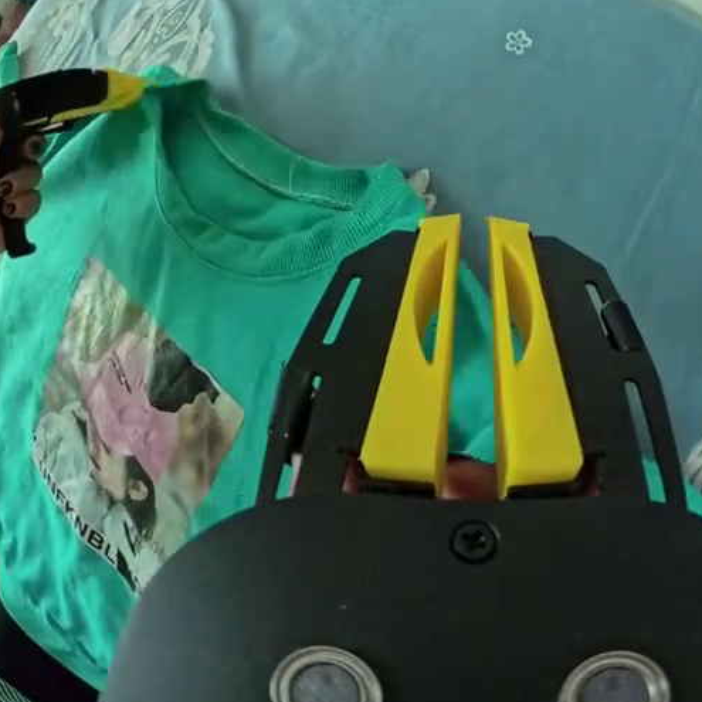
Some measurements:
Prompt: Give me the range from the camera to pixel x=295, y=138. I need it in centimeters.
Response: 28.2

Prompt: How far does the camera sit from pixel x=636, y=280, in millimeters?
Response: 204

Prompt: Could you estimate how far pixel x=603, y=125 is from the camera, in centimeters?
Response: 20.0

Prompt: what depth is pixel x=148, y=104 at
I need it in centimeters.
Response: 30.9

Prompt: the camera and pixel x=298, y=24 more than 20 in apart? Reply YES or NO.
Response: NO

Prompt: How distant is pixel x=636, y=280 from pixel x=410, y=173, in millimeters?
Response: 171

